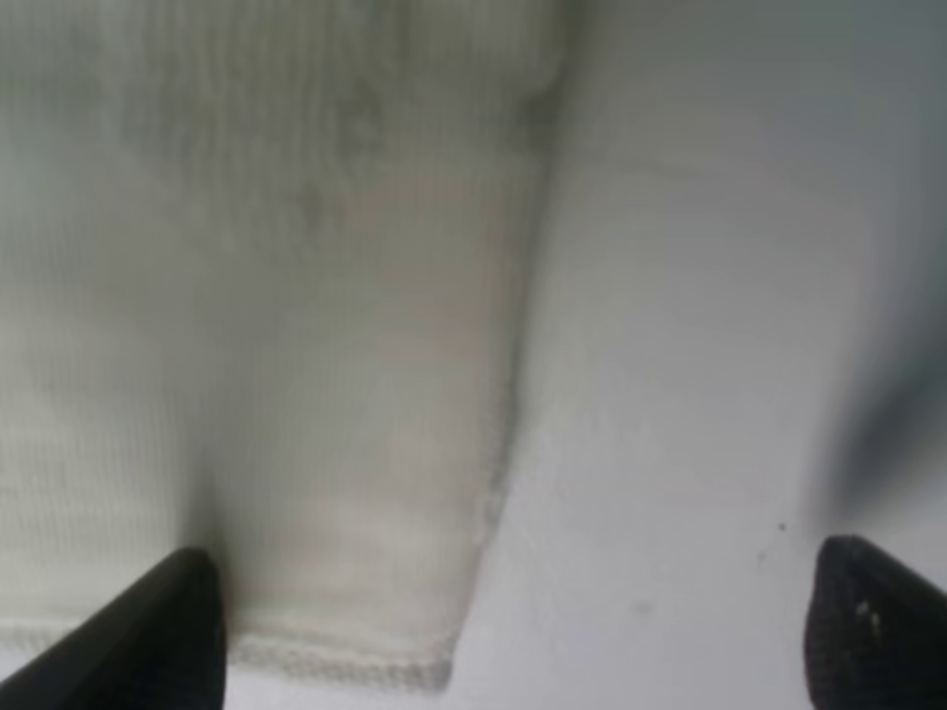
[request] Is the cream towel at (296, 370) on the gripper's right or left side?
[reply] left
